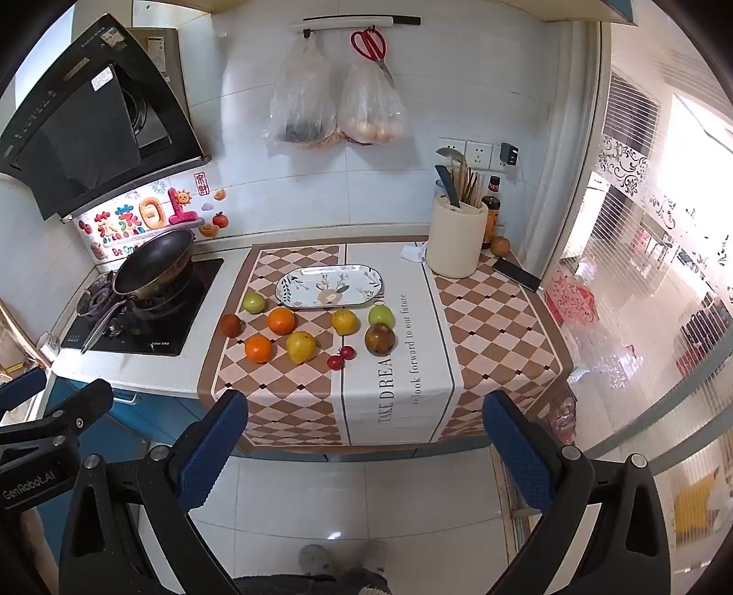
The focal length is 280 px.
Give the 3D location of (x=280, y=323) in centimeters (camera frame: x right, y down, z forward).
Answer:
(-19.1, 2.9, 62.5)

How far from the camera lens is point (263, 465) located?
1.106m

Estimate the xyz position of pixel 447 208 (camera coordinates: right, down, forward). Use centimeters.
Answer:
(20.8, -25.8, 65.8)

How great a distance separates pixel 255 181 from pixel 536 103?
3.001ft

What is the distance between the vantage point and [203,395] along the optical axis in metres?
0.542

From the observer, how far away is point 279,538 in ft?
2.848

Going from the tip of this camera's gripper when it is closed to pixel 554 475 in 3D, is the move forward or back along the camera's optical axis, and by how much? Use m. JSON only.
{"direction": "back", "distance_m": 0.072}

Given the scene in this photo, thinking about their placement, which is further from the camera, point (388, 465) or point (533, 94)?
point (388, 465)

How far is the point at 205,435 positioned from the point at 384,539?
1214 mm

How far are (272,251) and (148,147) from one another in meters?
0.558

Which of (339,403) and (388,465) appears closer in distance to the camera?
(339,403)

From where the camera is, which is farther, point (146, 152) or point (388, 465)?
point (388, 465)

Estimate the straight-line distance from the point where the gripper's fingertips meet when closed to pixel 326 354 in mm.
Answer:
492

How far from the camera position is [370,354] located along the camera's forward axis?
1.991 feet

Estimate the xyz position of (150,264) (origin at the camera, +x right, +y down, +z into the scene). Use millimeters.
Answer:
(-721, -156, 743)

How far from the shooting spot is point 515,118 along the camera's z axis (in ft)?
2.019

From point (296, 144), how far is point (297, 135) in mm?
30

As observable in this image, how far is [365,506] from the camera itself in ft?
3.240

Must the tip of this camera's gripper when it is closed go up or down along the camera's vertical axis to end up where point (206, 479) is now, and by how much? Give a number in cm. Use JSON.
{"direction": "down", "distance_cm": 2.0}

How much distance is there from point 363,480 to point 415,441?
0.526 m

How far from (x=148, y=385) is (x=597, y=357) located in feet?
4.158

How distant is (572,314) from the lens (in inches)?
28.46

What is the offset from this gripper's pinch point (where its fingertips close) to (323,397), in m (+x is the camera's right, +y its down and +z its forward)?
(-0.083, 0.138, 0.414)

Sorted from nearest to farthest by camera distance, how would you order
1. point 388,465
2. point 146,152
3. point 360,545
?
point 146,152, point 360,545, point 388,465

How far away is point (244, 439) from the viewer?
0.696 meters

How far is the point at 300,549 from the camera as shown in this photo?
84.1 cm

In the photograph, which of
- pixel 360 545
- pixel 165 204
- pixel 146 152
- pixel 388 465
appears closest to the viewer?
pixel 146 152
